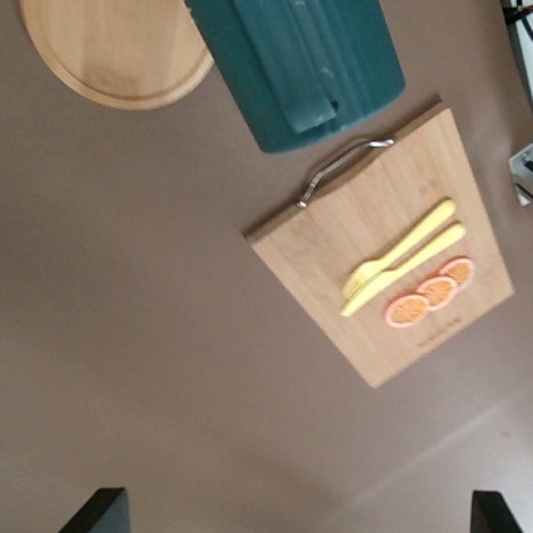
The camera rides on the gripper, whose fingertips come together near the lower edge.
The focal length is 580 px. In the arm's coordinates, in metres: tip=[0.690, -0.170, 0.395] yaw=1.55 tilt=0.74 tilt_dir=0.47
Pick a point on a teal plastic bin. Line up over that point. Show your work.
Teal plastic bin: pixel (288, 30)
Spot straight below the gripper: (110, 76)
Error right in the image ~ 0.054 m
Error up in the image ~ 0.090 m
Image right, in the arm's axes = (cos(yaw), sin(yaw)) = (cos(1.55), sin(1.55)) = (0.021, 1.000)
Image up, in the arm's axes = (-sin(yaw), cos(yaw)) = (-1.000, 0.021)
Move = error right * image right + error up * image up = 0.054 * (0.021, 1.000) + 0.090 * (-1.000, 0.021) = (-0.089, 0.056) m
New position = tip + move = (0.690, -0.170) + (-0.089, 0.056) = (0.601, -0.114) m
Length of the move = sqrt((-0.089)**2 + 0.056**2) = 0.105 m
Lined up already (within 0.02 m)? 0.105 >= 0.02, so no
